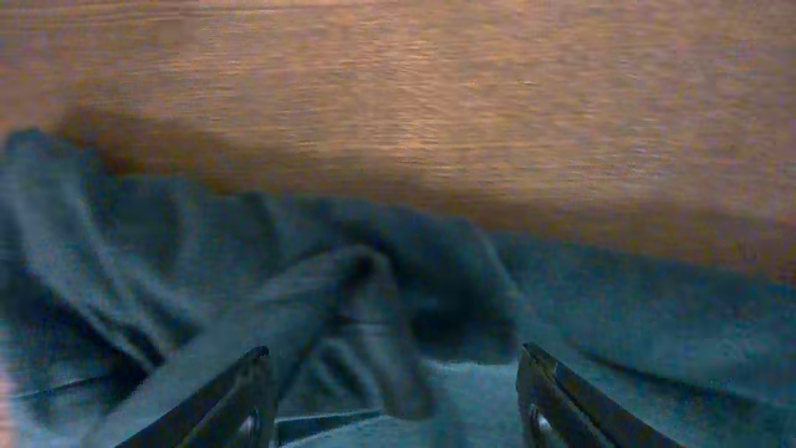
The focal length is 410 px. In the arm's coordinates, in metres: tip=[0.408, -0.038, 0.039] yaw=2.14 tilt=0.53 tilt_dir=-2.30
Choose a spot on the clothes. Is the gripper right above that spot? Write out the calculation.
Clothes: at (361, 310)
Where the gripper would land: (404, 350)
Error right in the image ≈ -0.012 m
Error up in the image ≈ 0.010 m
Image right, in the arm's axes = (cos(yaw), sin(yaw)) = (cos(2.14), sin(2.14)) = (-0.539, 0.842)
Image up, in the arm's axes = (-sin(yaw), cos(yaw)) = (-0.842, -0.539)
Move = error right · image right + error up · image up = -0.012 · (-0.539, 0.842) + 0.010 · (-0.842, -0.539) = (-0.002, -0.015) m
New position = tip + move = (0.408, -0.038) + (-0.002, -0.015) = (0.406, -0.053) m
Distance to move = √((-0.002)² + (-0.015)²) = 0.015 m
Lined up (within 0.02 m)? 0.015 < 0.02, so yes
